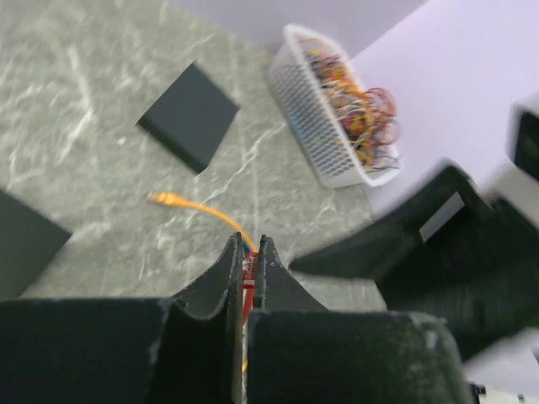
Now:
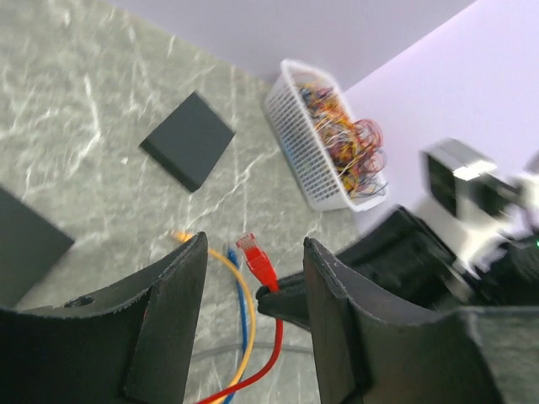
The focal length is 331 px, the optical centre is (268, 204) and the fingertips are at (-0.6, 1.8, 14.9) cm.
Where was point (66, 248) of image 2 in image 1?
[62, 243]
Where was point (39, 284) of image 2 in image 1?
[34, 285]
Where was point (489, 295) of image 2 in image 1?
out of view
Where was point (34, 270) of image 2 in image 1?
[28, 270]
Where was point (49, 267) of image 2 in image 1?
[45, 264]
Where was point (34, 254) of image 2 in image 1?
[25, 252]
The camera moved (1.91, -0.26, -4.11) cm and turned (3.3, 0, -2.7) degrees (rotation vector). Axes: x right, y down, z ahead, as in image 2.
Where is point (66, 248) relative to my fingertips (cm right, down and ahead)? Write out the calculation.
Same point in image 1: (62, 243)
Lens distortion: small
Without the rotation = (62, 243) rotated by (-3.3, 0, 2.7) degrees = (58, 253)
Shift in x = 58 - 66 = -8 px, too small to triangulate
Depth by eye ≈ 31.4 cm
Right of the camera ≈ -19.4 cm
Down from the camera ≈ 4.3 cm
Offset = (right, down, depth) - fingertips = (-19.4, 4.3, 31.4) - (-0.6, 1.8, 14.9) = (-18.8, 2.5, 16.5) cm
Is that point where the fingertips would close? no
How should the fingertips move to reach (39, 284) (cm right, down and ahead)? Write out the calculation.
Same point in image 1: (34, 285)
Lens distortion: small, but the point shifts too little to triangulate reliably
Depth by eye ≈ 30.7 cm
Right of the camera ≈ -21.6 cm
Down from the camera ≈ 7.6 cm
Offset = (right, down, depth) - fingertips = (-21.6, 7.6, 30.7) - (-0.6, 1.8, 14.9) = (-21.0, 5.8, 15.8) cm
Is that point where the fingertips would close? no
